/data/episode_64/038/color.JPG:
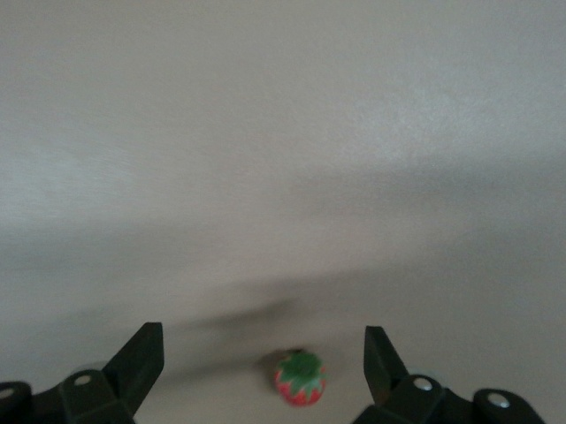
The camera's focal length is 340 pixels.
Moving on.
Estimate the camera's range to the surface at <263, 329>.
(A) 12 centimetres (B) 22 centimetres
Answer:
(B)
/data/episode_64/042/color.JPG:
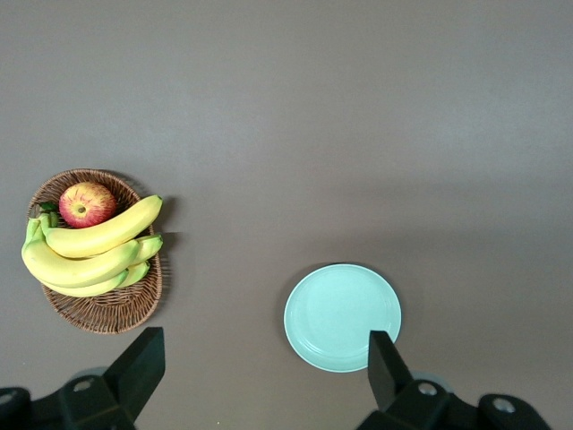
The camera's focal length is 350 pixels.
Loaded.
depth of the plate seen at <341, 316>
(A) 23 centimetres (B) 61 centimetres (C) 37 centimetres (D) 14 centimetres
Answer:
(B)
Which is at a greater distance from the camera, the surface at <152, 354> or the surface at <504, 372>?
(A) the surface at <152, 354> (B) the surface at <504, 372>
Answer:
(B)
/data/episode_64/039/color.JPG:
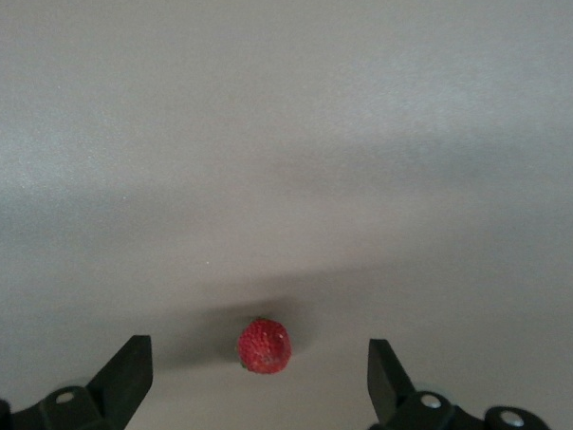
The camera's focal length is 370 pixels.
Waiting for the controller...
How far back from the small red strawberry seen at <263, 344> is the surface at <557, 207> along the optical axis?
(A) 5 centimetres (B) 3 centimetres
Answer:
(B)
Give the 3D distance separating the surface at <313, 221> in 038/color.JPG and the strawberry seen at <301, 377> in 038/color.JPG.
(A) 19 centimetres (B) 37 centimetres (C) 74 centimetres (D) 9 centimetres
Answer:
(D)
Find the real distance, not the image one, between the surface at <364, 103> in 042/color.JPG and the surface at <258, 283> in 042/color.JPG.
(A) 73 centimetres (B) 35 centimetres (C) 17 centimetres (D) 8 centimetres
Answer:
(B)
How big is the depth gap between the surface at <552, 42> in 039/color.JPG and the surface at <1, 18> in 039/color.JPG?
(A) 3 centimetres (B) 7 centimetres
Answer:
(A)
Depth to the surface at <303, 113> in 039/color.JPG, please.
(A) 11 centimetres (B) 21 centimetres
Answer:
(B)
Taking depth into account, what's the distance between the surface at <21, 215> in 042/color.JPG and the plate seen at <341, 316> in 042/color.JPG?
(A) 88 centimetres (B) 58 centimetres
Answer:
(B)
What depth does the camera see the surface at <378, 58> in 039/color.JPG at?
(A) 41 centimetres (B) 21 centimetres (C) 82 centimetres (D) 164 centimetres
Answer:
(B)
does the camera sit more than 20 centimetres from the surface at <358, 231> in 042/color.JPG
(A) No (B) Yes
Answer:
(B)
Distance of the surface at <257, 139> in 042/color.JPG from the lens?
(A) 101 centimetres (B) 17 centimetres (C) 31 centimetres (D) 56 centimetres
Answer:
(D)
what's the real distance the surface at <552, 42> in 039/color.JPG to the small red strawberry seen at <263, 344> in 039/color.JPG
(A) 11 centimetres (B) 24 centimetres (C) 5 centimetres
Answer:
(B)
